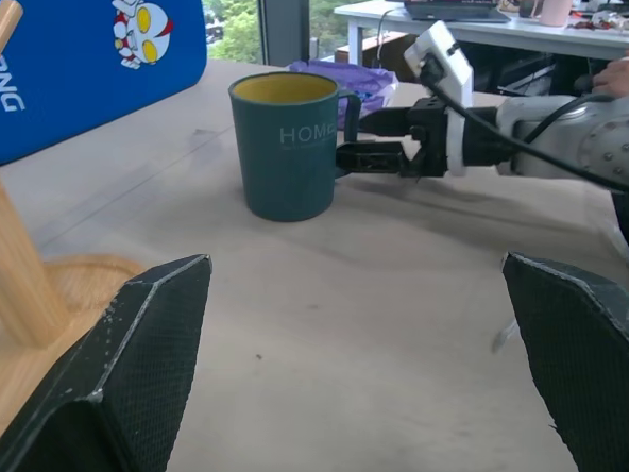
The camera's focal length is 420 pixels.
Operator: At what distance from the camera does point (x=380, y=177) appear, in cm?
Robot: 37.1 cm.
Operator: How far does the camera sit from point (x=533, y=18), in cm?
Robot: 107.4 cm.
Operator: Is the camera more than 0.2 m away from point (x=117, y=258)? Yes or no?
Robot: Yes.
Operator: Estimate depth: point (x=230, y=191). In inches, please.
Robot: 14.1 in.
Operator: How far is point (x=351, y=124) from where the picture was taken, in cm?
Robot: 34.9 cm.
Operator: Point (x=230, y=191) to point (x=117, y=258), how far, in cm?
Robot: 12.2 cm.
